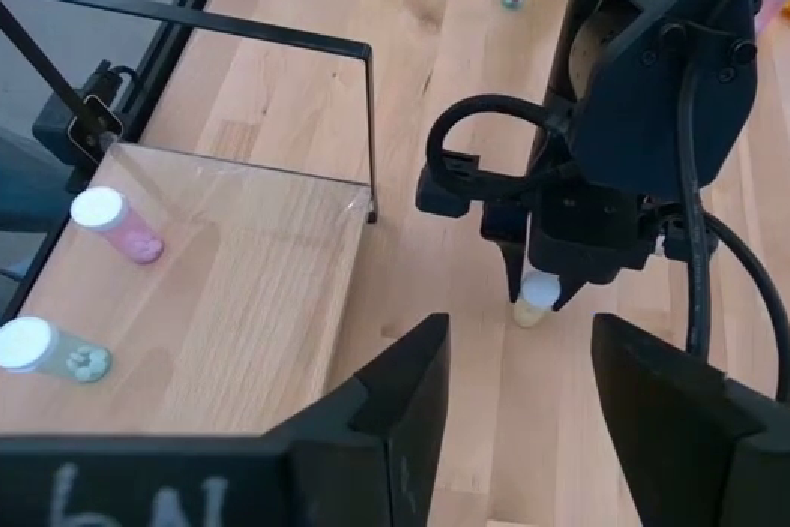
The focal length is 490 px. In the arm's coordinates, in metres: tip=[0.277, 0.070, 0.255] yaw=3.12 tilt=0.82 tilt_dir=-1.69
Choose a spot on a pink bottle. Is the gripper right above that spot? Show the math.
Pink bottle: pixel (101, 212)
Going straight down, the gripper lands at: (439, 444)
Gap right in the picture ≈ -0.203 m
Gap up in the picture ≈ 0.110 m
Picture right, in the arm's axes = (cos(yaw), sin(yaw)) = (cos(3.12), sin(3.12)) = (-1.000, 0.022)
Picture up, in the arm's axes = (-sin(yaw), cos(yaw)) = (-0.022, -1.000)
Move = gap right × picture right + gap up × picture up = -0.203 × (-1.000, 0.022) + 0.110 × (-0.022, -1.000) = (0.201, -0.114) m
Goal = tip + move = (0.277, 0.070) + (0.201, -0.114) = (0.478, -0.044) m
Length of the move = √(0.201² + (-0.114)²) = 0.231 m
Lined up (within 0.02 m)? 0.231 ≥ 0.02, so no
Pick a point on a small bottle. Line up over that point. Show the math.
Small bottle: pixel (30, 347)
Going straight down, the gripper lands at: (439, 444)
Gap right in the picture ≈ -0.213 m
Gap up in the picture ≈ 0.031 m
Picture right, in the arm's axes = (cos(yaw), sin(yaw)) = (cos(3.12), sin(3.12)) = (-1.000, 0.022)
Picture up, in the arm's axes = (-sin(yaw), cos(yaw)) = (-0.022, -1.000)
Move = gap right × picture right + gap up × picture up = -0.213 × (-1.000, 0.022) + 0.031 × (-0.022, -1.000) = (0.212, -0.036) m
Goal = tip + move = (0.277, 0.070) + (0.212, -0.036) = (0.489, 0.034) m
Length of the move = √(0.212² + (-0.036)²) = 0.215 m
Lined up before moving (within 0.02 m)? 0.215 ≥ 0.02, so no
